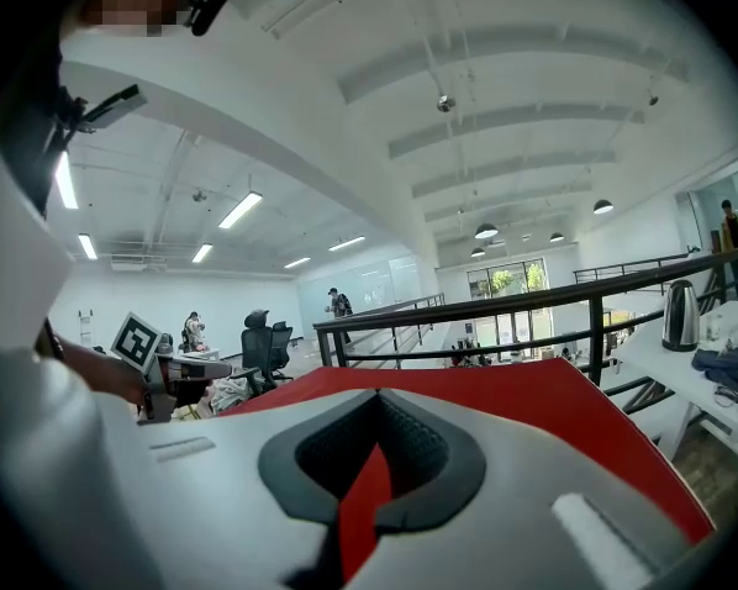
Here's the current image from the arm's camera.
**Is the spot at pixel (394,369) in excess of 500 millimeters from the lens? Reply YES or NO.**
YES

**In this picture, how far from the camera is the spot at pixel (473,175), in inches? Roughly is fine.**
142 inches

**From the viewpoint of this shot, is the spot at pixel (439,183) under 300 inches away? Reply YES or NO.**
YES

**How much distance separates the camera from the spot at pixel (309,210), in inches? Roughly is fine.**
183 inches

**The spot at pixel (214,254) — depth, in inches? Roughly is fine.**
194 inches

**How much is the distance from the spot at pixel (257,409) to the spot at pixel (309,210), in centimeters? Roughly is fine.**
500 centimeters

